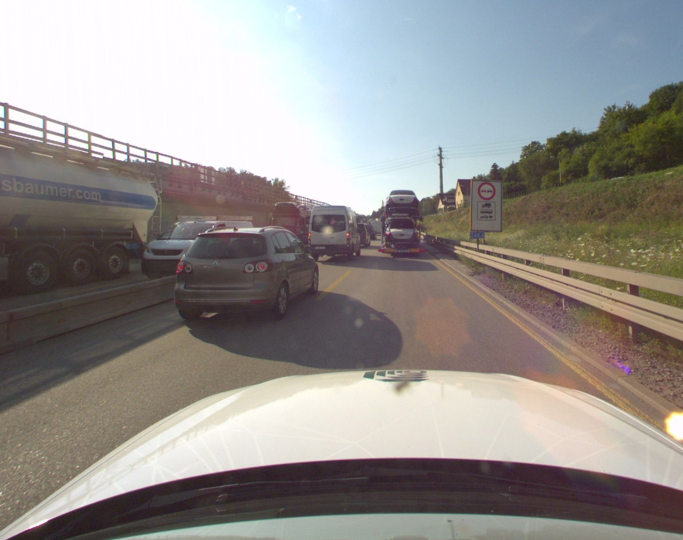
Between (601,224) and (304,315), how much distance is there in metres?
27.1

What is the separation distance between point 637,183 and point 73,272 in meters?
36.8

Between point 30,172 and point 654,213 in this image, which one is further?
point 654,213

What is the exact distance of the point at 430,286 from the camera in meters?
10.0

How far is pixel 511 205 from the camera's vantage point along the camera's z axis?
52583 mm

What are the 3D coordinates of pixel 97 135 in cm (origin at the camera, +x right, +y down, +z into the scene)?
(-1256, -703, 2137)

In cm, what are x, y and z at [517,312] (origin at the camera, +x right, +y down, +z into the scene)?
(309, 73, 652)

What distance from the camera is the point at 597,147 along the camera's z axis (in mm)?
58634

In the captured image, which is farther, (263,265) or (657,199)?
(657,199)

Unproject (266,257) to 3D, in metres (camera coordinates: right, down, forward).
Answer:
(-1.13, -0.22, 6.35)

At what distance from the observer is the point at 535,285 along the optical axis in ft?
26.1

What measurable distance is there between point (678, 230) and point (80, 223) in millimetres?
25783

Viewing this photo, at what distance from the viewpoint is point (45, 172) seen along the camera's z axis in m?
10.7

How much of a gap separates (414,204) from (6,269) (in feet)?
51.3

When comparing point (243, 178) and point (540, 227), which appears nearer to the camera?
point (540, 227)

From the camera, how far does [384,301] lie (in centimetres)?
818

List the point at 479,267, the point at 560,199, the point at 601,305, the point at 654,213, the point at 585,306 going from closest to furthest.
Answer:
1. the point at 601,305
2. the point at 585,306
3. the point at 479,267
4. the point at 654,213
5. the point at 560,199

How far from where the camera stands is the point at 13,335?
19.1 ft

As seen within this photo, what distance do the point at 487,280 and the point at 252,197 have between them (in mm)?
34916

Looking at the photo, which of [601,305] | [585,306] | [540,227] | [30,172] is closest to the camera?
[601,305]

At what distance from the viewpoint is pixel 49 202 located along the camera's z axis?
10.8m

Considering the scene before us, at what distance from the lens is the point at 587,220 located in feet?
93.9

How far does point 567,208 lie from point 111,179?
36.4m
